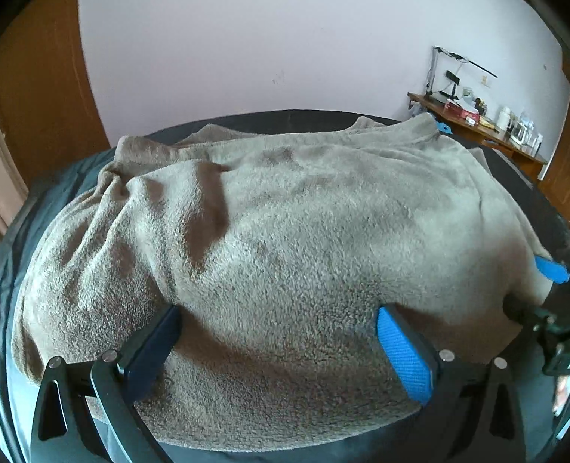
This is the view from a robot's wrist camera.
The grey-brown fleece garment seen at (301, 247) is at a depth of 0.105 m.
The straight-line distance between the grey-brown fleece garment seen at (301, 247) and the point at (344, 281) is 0.025 m.
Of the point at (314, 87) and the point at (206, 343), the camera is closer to the point at (206, 343).
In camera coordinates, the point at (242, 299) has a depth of 0.093 m.
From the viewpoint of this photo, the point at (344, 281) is 0.098 m away.
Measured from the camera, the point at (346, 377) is 0.080 m away.
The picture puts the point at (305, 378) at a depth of 0.080 m.
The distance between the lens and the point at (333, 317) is 0.091 m.
